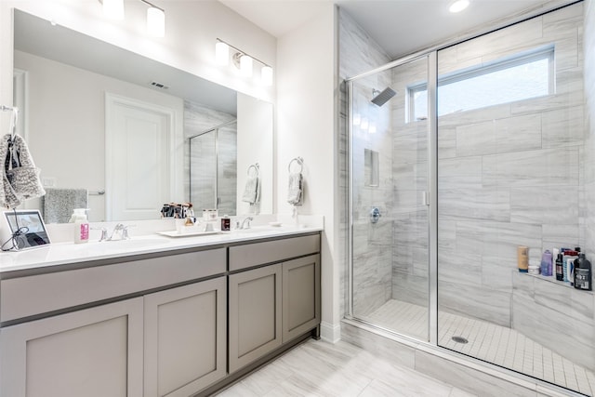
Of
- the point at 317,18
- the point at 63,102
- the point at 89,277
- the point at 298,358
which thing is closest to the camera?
the point at 89,277

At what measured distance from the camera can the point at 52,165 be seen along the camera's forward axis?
4.84 ft

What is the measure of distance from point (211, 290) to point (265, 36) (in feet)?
7.50

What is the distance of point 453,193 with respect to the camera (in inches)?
102

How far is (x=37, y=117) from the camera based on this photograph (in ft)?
4.69

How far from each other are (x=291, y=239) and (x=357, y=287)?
33.1 inches

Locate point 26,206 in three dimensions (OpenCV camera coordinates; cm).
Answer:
(-134, 4, 138)

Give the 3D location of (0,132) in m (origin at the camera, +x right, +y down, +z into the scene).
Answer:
(-1.38, -0.31, 1.30)

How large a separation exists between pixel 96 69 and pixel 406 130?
7.60 feet

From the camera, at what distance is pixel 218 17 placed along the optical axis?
223cm

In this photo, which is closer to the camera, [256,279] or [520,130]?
[256,279]

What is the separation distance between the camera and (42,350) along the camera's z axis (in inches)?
40.5

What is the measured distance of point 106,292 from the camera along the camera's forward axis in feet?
3.84

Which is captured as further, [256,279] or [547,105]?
[547,105]

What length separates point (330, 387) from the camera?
1697mm

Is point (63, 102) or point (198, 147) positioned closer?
point (63, 102)

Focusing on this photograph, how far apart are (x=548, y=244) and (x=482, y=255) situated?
0.48m

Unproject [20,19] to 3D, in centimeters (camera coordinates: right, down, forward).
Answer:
(-137, -88, 138)

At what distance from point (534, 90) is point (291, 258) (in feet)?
7.83

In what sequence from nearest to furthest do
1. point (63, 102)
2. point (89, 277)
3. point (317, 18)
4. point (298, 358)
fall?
1. point (89, 277)
2. point (63, 102)
3. point (298, 358)
4. point (317, 18)

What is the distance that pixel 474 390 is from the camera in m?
1.63

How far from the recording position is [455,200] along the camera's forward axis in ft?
8.62

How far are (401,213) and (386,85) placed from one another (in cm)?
114
